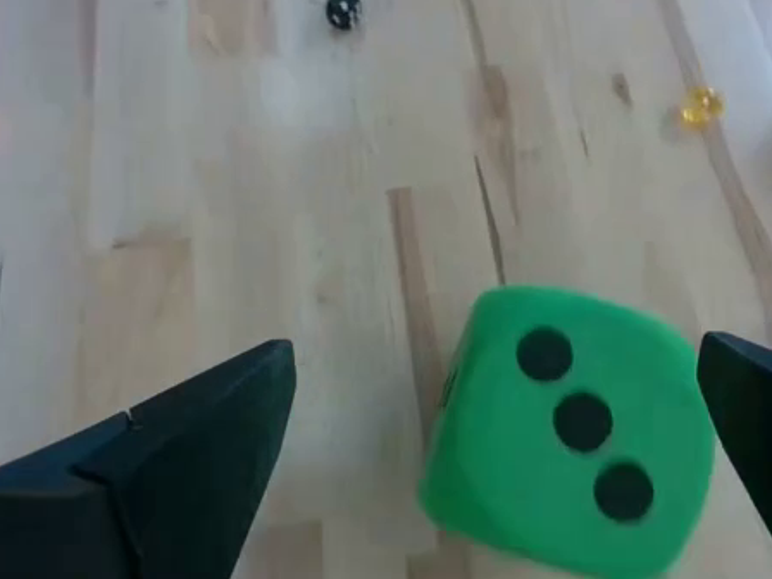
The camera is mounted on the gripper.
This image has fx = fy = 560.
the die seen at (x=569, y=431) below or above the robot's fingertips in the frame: below
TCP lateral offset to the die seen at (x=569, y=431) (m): 0.021 to the right
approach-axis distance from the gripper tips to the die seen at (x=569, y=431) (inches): 1.4
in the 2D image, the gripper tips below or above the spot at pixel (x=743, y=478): above
